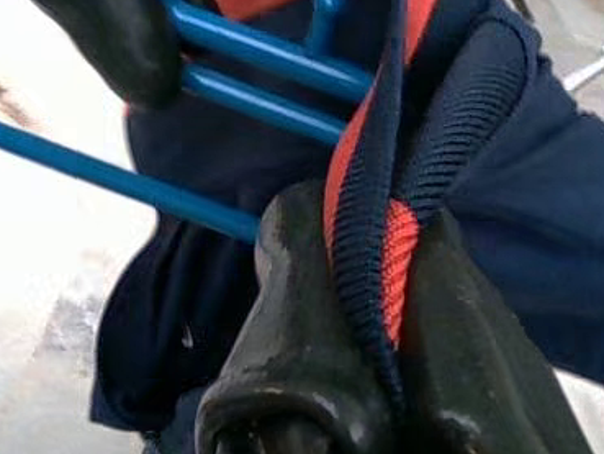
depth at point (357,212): 7 centimetres
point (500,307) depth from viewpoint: 7 centimetres
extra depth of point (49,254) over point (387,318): 80 centimetres
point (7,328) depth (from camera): 81 centimetres
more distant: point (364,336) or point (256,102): point (256,102)
